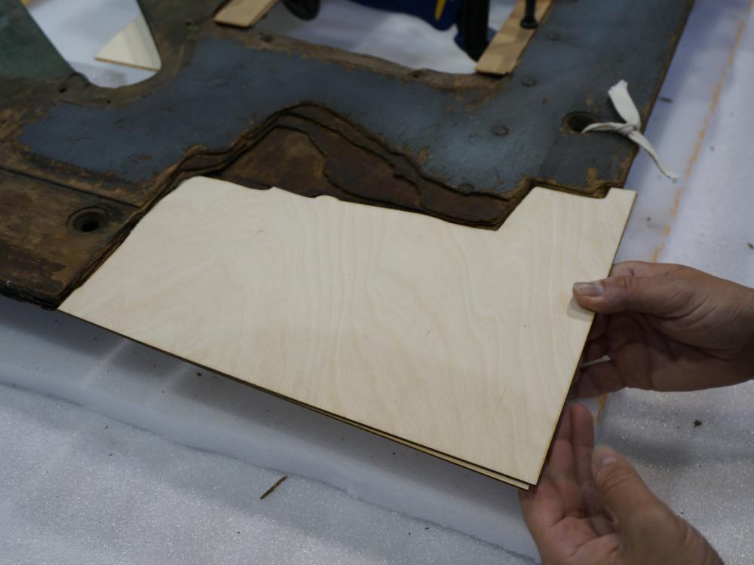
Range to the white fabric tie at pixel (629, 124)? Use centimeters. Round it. 65 cm
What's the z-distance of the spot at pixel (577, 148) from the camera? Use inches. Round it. 25 in
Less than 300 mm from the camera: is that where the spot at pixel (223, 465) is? no
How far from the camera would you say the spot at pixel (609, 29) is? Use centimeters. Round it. 74 cm
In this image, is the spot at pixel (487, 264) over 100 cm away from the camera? no
